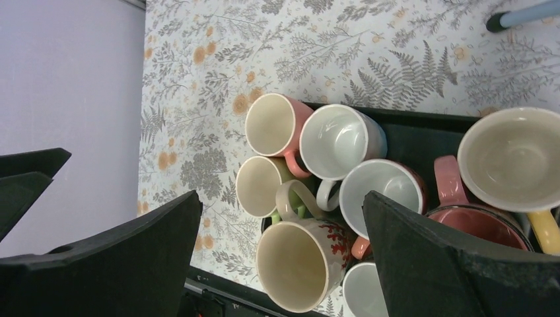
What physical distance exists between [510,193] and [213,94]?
514 mm

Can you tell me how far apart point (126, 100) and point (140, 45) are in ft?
0.556

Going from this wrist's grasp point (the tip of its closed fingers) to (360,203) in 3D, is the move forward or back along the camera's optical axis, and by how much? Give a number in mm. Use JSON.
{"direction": "forward", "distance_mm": 151}

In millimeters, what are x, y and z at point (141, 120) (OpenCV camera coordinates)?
(-381, -111, 768)

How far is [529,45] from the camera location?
295mm

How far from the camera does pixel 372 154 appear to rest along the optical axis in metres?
0.317

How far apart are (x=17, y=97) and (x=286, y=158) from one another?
64.4cm

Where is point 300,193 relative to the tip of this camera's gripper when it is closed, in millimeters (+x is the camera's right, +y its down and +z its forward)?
(22, 20, 192)

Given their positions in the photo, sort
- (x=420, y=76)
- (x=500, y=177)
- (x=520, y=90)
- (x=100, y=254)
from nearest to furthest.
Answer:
(x=100, y=254) → (x=500, y=177) → (x=520, y=90) → (x=420, y=76)

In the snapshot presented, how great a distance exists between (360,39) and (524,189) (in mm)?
275

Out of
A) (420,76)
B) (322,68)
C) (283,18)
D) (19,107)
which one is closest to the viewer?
(420,76)

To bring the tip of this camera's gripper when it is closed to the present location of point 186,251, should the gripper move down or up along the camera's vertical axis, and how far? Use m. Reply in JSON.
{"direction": "down", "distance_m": 0.022}

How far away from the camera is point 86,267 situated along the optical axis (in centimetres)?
6.4

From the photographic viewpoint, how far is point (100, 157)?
74.1 centimetres

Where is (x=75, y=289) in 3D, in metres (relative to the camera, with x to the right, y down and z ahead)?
(-0.045, 0.028, 0.061)

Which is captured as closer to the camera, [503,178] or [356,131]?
[503,178]

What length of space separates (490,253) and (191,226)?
11.5 cm

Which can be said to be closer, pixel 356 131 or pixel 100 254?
pixel 100 254

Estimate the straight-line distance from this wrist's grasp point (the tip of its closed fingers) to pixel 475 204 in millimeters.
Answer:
176

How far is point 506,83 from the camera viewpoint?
0.306 meters

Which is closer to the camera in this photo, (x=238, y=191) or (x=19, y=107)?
(x=238, y=191)

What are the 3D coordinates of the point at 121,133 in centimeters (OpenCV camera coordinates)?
(-44.6, -7.9, 78.3)

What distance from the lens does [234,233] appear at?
541 millimetres

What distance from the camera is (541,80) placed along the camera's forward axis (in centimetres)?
28.9

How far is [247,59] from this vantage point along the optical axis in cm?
53.8

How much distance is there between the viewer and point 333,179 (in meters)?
0.323

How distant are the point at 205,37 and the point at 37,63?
0.391 meters
